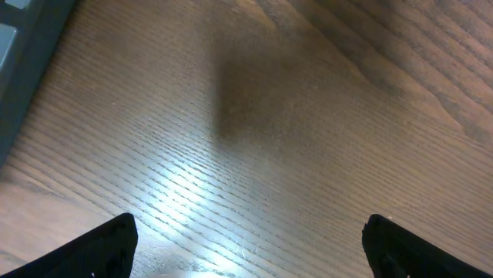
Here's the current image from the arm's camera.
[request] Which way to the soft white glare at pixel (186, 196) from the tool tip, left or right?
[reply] left
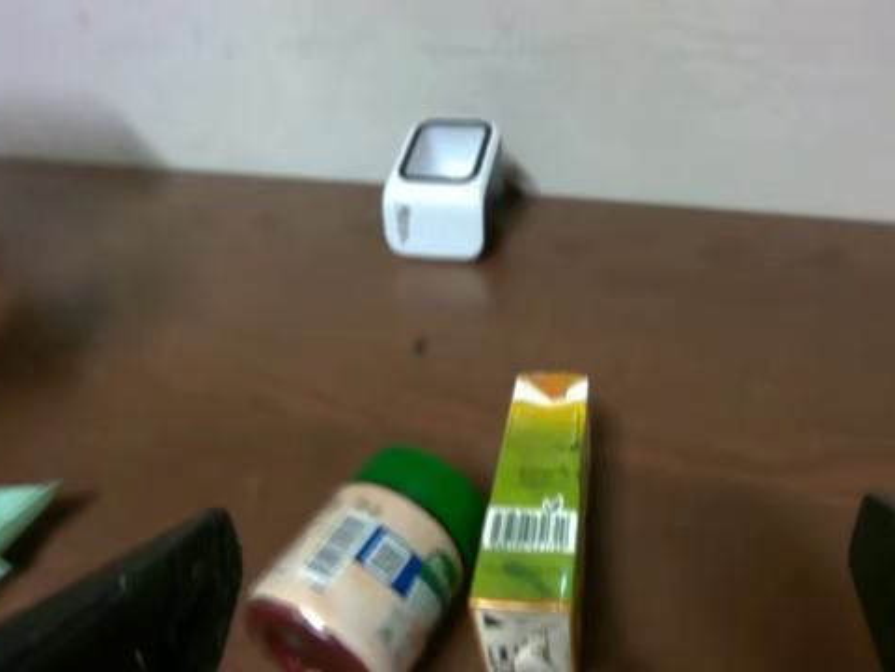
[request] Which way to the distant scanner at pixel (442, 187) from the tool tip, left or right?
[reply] left
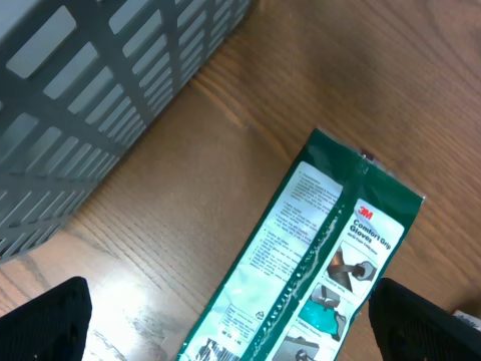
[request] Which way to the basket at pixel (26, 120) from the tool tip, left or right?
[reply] left
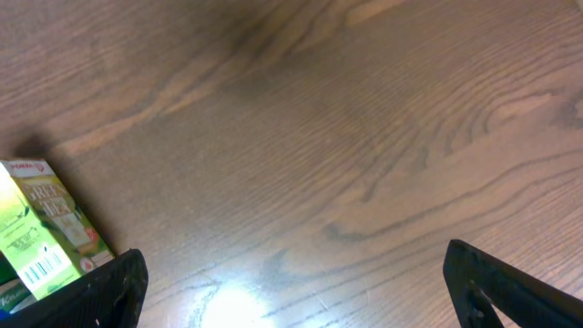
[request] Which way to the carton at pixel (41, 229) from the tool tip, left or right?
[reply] left
